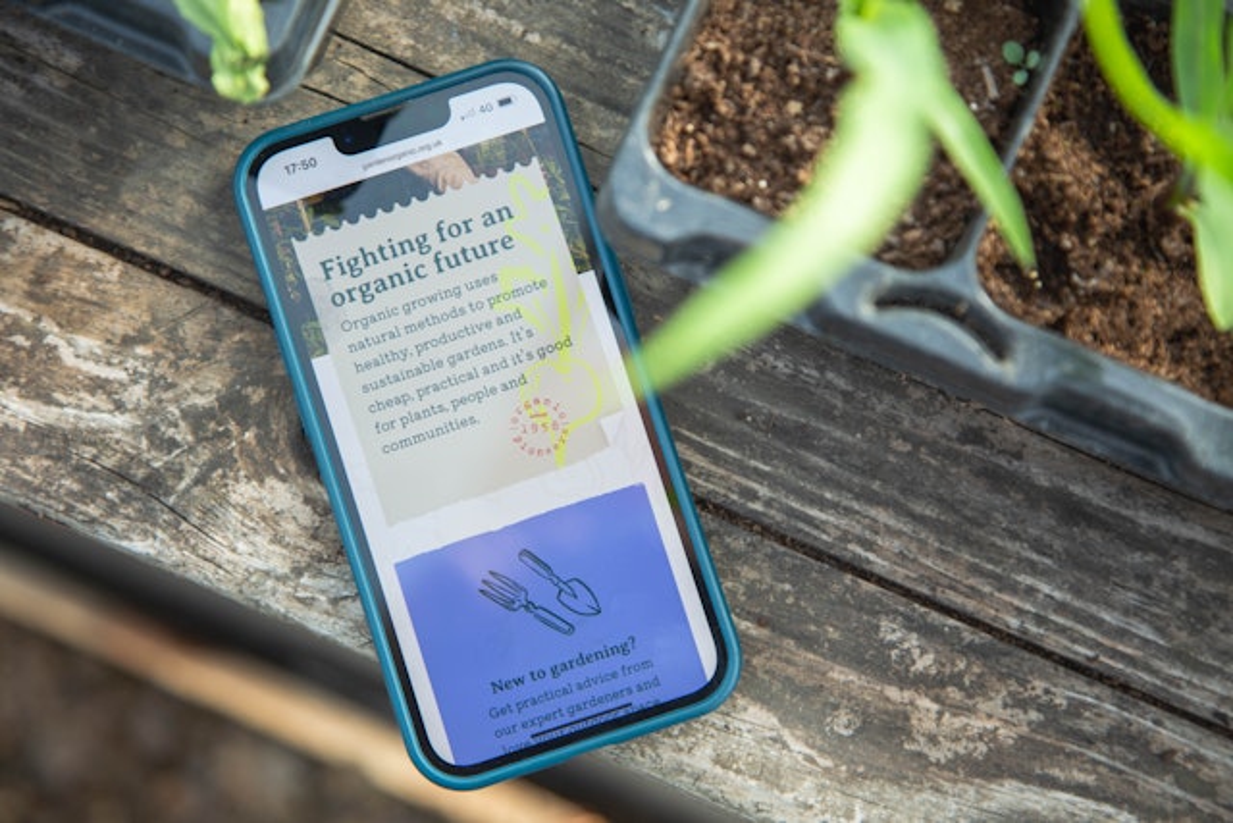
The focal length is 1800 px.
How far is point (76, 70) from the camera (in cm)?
40.1
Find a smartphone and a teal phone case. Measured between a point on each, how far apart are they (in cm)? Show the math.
Smartphone: pixel (484, 426), depth ≈ 39.9 cm
Teal phone case: pixel (338, 477), depth ≈ 39.9 cm
Offset in the image plane ≈ 3.4 cm
Depth offset = 39.9 - 39.9 = 0.0 cm
Distance = √(offset in the image plane² + depth offset²) = √(3.4² + 0.0²) = 3.4 cm
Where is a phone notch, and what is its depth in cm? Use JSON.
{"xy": [390, 126], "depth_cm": 39.3}
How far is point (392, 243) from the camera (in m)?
0.397
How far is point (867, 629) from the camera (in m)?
0.406
